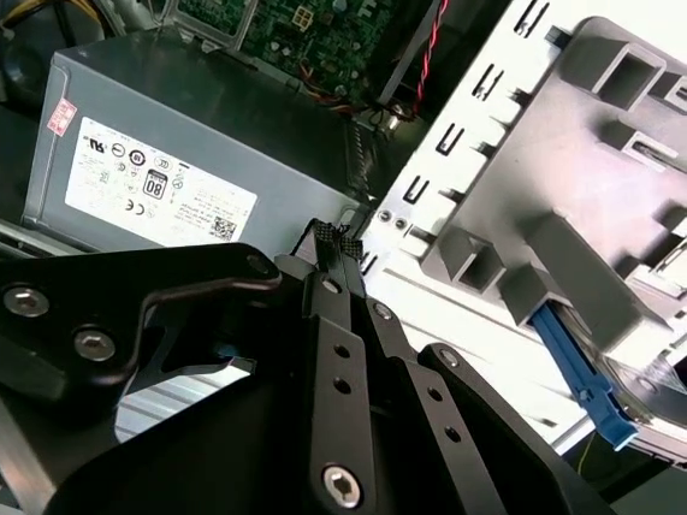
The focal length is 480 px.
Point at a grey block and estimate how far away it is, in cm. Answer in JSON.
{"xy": [619, 71], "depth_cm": 28.9}
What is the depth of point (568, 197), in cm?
35.2
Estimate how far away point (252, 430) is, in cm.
7.6
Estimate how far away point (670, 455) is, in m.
0.280
